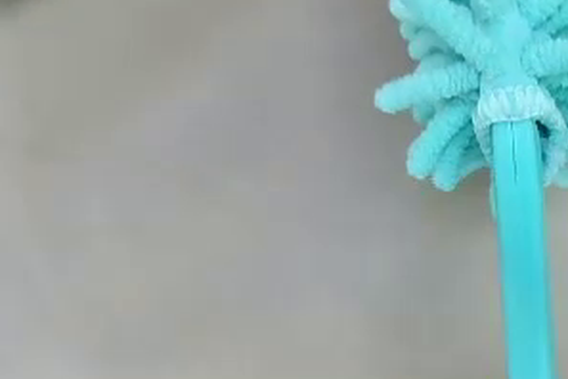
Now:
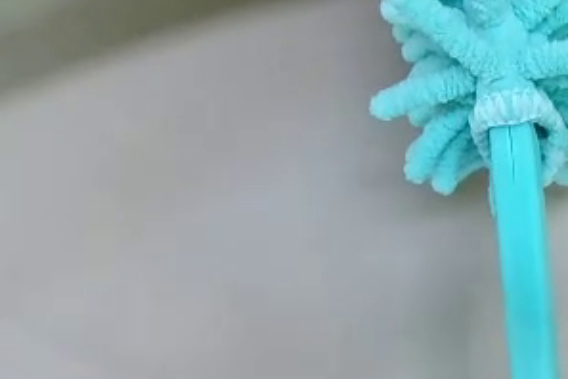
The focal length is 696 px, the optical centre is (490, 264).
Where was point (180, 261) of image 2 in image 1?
[208, 85]
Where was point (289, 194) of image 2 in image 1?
[293, 20]
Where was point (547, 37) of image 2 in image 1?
moved
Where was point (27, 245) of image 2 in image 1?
[71, 100]
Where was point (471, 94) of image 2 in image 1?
moved
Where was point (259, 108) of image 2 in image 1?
out of view
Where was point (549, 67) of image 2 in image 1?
moved
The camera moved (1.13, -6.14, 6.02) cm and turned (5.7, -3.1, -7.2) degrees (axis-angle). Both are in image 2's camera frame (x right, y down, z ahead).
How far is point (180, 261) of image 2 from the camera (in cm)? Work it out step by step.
Same point in image 1: (208, 85)
Lens distortion: too large to triangulate
Estimated depth ~ 22.8 cm
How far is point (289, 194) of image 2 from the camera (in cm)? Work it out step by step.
Same point in image 1: (293, 20)
Lens distortion: too large to triangulate
Estimated depth ~ 23.2 cm
